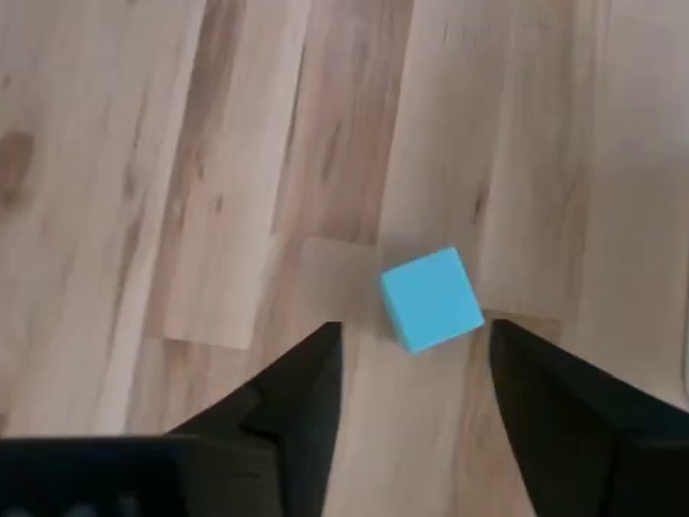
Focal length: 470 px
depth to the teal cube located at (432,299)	16.3 cm.
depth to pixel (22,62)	20.1 cm.
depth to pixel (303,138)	19.7 cm.
